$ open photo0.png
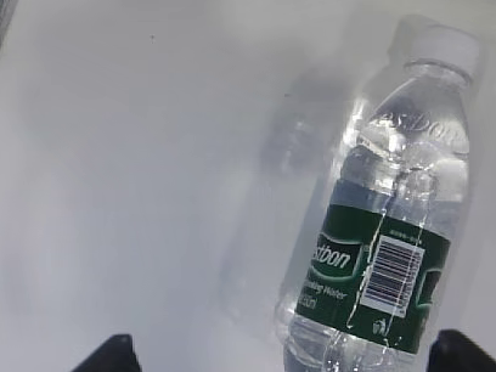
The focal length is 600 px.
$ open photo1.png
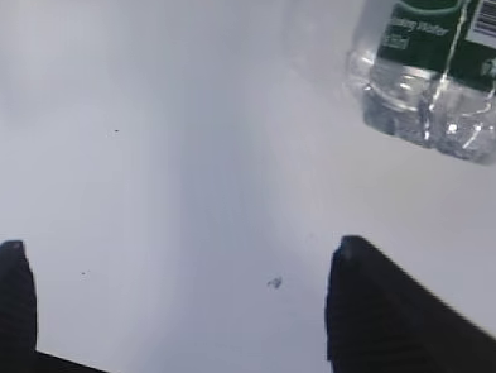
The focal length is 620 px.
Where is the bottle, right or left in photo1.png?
Right.
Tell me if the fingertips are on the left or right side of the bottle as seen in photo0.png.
Left.
